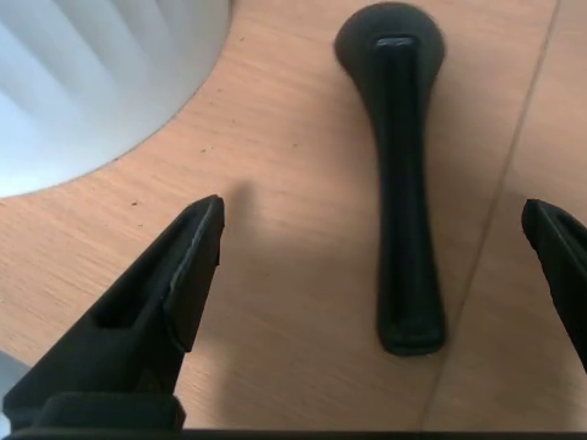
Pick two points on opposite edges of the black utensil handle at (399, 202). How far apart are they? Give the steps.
Actual span ≈ 12.3 cm
Opposite edges: (384, 37), (413, 354)
Span in pixels = √((413 - 384)² + (354 - 37)²) = 318 px
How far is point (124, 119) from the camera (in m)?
0.156
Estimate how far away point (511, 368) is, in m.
0.133
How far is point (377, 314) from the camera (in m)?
0.137
